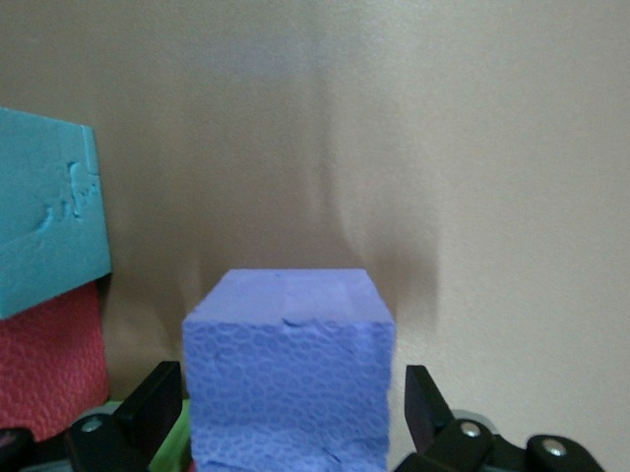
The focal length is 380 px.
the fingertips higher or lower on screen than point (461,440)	Higher.
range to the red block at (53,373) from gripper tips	92 mm.
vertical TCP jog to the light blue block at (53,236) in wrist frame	66 mm up.
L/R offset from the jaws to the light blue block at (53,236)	80 mm to the left.
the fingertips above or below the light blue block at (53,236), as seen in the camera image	Below.
